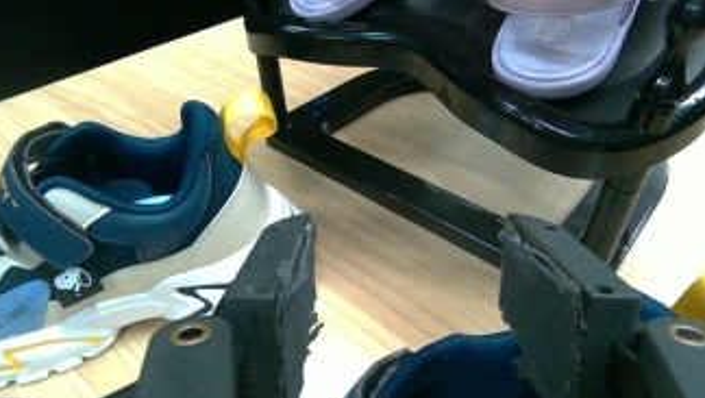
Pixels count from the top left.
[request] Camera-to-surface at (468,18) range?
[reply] 0.252 m.
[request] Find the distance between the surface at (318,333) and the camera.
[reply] 0.243 m.
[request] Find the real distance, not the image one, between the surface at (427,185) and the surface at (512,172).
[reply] 0.071 m.
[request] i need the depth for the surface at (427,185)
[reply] 0.313 m.
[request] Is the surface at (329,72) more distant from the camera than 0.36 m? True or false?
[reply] True.
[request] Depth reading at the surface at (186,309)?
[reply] 0.240 m.
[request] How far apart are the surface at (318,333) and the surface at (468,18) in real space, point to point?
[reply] 0.184 m.
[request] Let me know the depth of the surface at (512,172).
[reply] 0.339 m.
